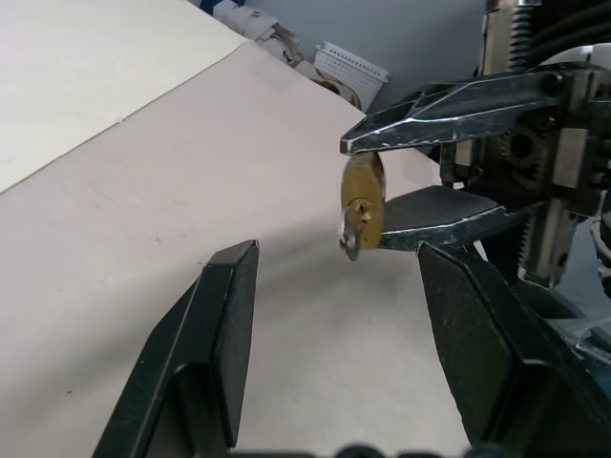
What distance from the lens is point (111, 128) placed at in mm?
264

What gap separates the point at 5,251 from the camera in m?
0.170

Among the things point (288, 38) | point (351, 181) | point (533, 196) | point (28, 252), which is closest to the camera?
point (351, 181)

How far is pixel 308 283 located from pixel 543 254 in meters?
0.157

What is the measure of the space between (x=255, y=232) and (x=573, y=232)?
0.190 meters

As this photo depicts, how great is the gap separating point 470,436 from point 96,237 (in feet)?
0.650

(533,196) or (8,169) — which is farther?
(8,169)

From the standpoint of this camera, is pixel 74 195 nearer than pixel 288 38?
Yes

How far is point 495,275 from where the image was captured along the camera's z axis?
7.6 centimetres

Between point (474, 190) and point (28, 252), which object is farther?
point (28, 252)

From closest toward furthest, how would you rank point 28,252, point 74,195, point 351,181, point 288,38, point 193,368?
1. point 193,368
2. point 351,181
3. point 28,252
4. point 74,195
5. point 288,38

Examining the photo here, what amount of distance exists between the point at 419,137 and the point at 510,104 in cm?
3.4

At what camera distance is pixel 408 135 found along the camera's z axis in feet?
0.319

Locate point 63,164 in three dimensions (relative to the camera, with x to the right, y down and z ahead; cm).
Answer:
(-14.3, -3.9, 22.0)

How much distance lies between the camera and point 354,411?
8.38 inches

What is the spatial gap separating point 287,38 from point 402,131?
0.968m

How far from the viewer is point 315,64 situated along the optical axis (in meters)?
0.984

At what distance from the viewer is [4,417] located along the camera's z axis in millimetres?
134

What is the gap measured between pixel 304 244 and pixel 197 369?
228 mm

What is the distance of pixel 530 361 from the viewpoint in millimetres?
60

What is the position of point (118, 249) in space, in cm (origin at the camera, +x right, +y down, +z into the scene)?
(-10.2, 1.1, 20.4)

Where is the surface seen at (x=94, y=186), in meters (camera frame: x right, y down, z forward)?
(-0.127, -0.026, 0.223)

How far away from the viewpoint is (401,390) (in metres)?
0.242
